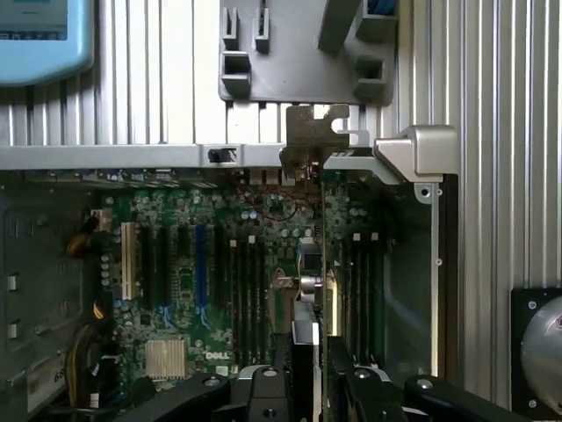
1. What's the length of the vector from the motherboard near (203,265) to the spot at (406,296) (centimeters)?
They're about 21.8 centimeters apart.
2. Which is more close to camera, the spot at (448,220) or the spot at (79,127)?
The spot at (448,220), by the look of it.
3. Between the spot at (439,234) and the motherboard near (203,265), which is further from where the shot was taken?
It's the motherboard near (203,265).
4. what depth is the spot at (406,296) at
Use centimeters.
Close to 32.3 centimeters.
